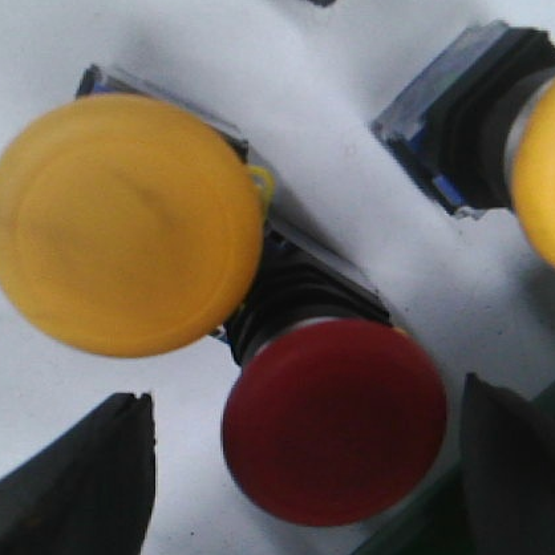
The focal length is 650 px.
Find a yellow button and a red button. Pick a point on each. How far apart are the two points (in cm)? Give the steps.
Yellow button: pixel (122, 219), depth ≈ 8.9 cm
Red button: pixel (335, 429), depth ≈ 10.7 cm
Gap across the image ≈ 4.4 cm
Depth gap = 10.7 - 8.9 = 1.8 cm
Straight-line distance = √(gap across the image² + depth gap²) = √(4.4² + 1.8²) = 4.8 cm
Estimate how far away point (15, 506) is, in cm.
7.7
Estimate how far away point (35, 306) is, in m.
0.092
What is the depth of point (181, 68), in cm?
15.5
